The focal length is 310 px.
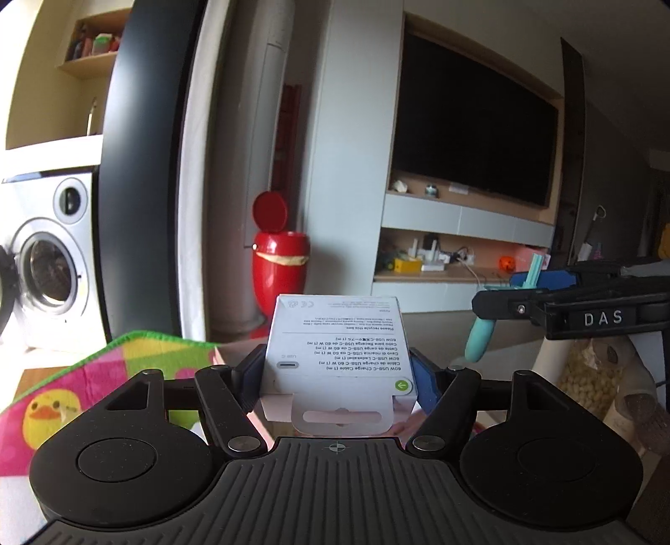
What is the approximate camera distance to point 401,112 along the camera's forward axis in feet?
5.60

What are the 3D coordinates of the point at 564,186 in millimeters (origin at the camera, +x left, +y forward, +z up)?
(-2119, 2265, 841)

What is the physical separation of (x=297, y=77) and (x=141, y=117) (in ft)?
3.48

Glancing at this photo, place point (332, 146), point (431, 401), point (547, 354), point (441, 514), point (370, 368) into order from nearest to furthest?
point (441, 514)
point (431, 401)
point (370, 368)
point (547, 354)
point (332, 146)

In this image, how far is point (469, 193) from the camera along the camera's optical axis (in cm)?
210.8

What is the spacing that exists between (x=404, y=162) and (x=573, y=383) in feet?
5.34

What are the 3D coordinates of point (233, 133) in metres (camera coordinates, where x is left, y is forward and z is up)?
(0.459, 1.244, 0.642)

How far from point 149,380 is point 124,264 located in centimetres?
125.3

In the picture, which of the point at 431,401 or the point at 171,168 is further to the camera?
the point at 171,168

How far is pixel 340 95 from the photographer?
1507 mm

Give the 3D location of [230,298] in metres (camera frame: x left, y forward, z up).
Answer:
(0.519, 1.474, -0.104)

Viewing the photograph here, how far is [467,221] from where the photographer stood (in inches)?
78.95

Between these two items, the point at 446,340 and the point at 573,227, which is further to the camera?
the point at 573,227

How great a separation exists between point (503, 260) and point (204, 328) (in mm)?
2428

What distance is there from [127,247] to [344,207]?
1.13 metres

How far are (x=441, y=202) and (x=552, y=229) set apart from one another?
4.372 ft

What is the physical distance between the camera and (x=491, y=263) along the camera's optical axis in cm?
250.7

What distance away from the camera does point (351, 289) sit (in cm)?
187.5

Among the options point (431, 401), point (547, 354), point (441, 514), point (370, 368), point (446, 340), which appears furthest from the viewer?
point (446, 340)

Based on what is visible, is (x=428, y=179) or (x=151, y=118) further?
(x=428, y=179)

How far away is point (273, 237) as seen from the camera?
1257 mm

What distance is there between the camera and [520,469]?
4.6 cm

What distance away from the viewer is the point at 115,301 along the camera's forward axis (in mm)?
1075
